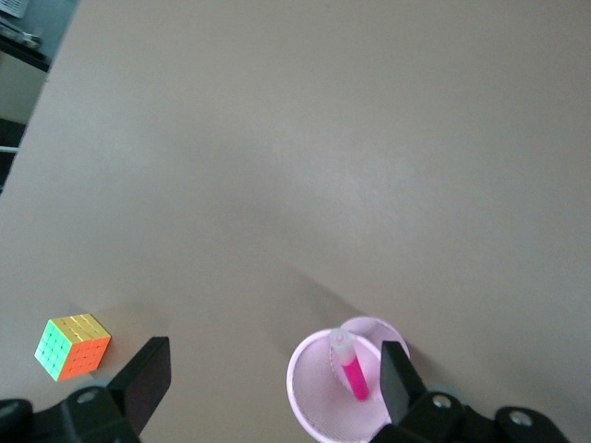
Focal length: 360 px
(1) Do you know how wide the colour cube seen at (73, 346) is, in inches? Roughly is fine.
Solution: 3
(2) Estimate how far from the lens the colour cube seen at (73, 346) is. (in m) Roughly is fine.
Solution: 0.47
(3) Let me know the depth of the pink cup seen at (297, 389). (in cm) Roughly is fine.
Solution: 30
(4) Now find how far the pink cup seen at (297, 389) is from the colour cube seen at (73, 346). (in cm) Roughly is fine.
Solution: 34
